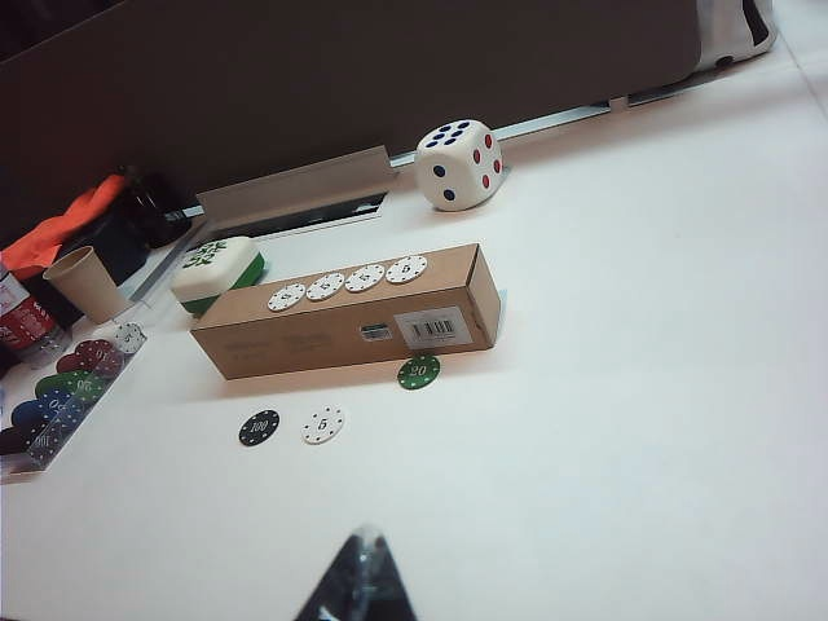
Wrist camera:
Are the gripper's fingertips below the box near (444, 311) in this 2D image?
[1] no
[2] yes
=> 2
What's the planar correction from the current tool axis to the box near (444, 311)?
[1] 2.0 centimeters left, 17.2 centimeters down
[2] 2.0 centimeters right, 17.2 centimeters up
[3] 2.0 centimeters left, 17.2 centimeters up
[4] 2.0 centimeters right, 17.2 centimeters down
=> 4
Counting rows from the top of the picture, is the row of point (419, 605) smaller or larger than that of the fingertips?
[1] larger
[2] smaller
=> 1
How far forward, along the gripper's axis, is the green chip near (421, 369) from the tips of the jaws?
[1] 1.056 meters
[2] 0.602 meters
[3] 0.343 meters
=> 3
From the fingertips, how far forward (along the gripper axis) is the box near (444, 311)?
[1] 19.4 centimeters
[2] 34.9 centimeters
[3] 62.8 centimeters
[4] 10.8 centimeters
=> 2
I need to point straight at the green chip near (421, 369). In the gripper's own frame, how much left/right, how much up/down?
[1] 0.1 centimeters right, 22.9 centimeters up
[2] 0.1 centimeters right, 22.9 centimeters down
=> 2
